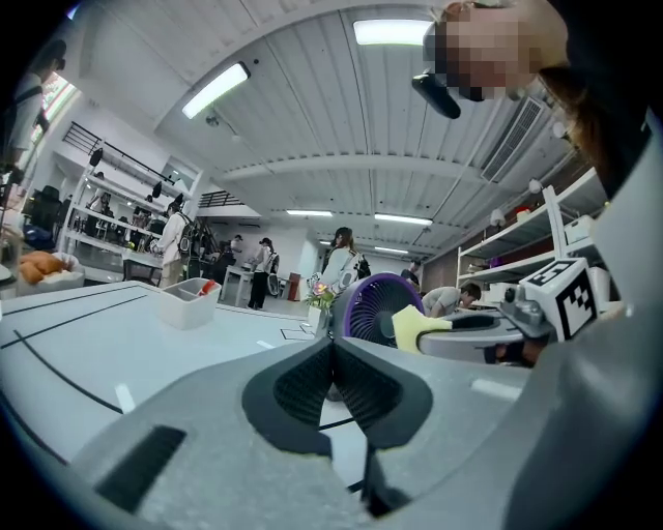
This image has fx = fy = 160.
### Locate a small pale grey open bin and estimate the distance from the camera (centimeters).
(189, 303), 24 cm

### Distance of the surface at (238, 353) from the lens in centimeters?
~24 cm

